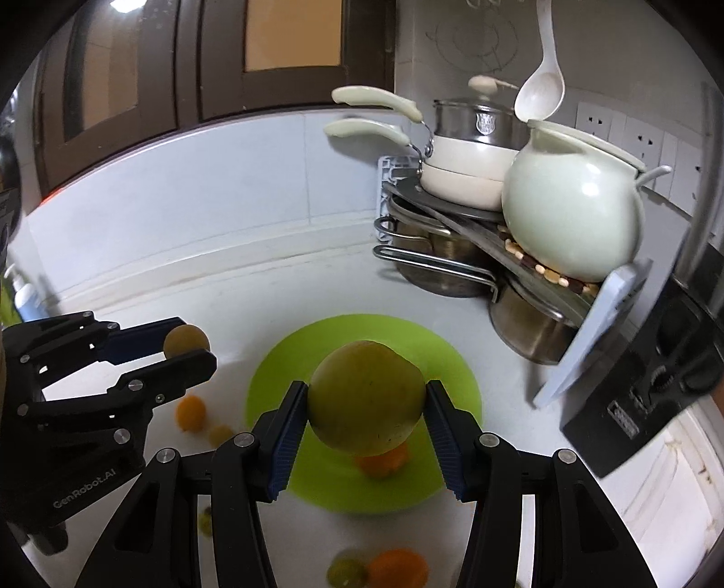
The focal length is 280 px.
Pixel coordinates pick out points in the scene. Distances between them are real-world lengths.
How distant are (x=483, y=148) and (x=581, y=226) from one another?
17.3 cm

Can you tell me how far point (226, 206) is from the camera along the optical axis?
1.278ft

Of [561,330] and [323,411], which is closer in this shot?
[323,411]

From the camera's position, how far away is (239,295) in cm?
38.8

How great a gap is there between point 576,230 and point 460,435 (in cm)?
19.0

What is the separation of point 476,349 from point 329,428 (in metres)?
0.26

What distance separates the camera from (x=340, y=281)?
420 mm

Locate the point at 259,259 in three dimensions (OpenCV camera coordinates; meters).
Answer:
(-0.184, -0.088, 0.453)

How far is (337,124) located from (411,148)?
153 mm

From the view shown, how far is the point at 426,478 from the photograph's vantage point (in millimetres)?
186

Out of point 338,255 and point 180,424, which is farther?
point 338,255

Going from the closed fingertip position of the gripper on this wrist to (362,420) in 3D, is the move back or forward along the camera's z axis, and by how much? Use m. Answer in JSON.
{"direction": "back", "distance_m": 0.035}

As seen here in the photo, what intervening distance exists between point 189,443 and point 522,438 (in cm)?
32.5

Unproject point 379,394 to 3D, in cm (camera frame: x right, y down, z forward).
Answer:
(0.5, 2.9, 9.5)

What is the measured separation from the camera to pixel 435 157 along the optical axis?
1.045 feet

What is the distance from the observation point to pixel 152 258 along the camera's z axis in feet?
1.23

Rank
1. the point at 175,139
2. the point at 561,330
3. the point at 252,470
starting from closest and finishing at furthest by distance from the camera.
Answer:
the point at 252,470 → the point at 561,330 → the point at 175,139

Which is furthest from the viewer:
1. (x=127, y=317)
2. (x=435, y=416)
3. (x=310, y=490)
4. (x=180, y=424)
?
(x=127, y=317)

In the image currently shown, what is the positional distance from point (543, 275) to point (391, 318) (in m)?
0.18

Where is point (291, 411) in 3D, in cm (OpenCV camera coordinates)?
(-2.7, 3.6, 9.3)

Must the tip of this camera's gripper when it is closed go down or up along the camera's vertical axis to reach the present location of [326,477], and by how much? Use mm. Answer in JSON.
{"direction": "down", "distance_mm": 94}

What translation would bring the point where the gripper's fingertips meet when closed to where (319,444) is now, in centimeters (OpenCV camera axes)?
(-4.1, 7.9, 9.0)

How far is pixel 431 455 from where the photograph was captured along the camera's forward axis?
0.674ft

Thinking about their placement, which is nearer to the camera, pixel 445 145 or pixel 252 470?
pixel 252 470

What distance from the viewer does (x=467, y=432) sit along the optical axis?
80 mm

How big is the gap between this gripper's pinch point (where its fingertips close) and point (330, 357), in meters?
0.03

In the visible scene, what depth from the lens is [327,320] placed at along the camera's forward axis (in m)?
0.32
